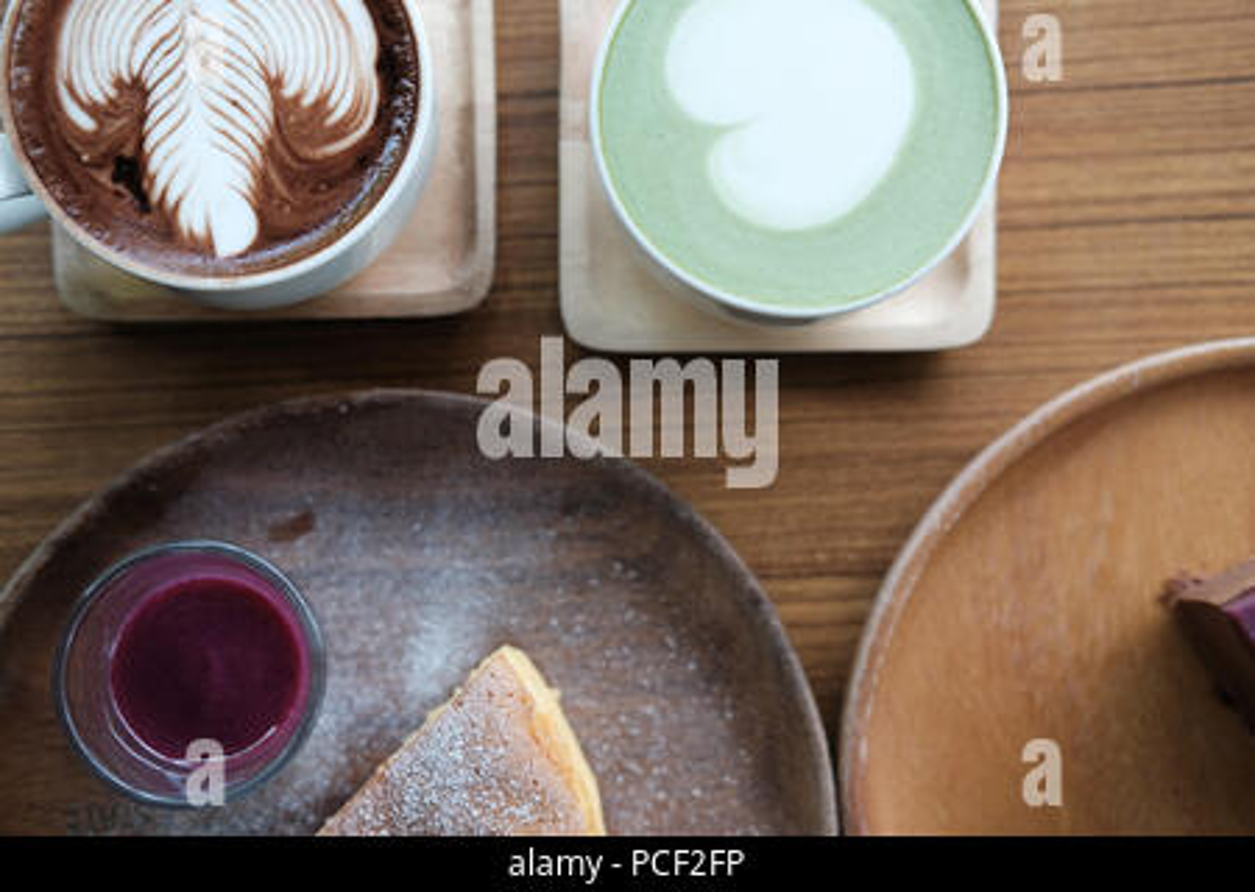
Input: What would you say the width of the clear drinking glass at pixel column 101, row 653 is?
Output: 5.9 centimetres
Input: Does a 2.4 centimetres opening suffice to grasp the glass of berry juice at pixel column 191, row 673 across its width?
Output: No
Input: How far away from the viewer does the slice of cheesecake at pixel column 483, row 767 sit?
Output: 40.6 centimetres
